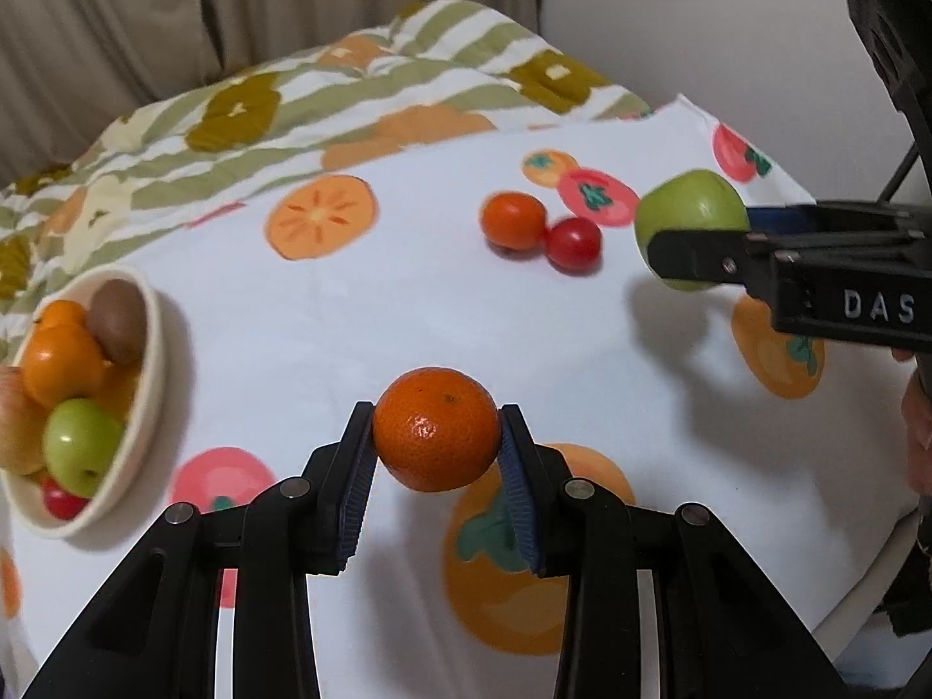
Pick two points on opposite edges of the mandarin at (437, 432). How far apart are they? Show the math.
Actual span ≈ 3.6 cm
Opposite edges: (425, 367), (448, 491)
Span in the image = √((448 − 425)² + (491 − 367)²) = 126 px
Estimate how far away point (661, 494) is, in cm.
14.7
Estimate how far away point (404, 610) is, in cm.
13.1
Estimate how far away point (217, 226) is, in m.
0.274
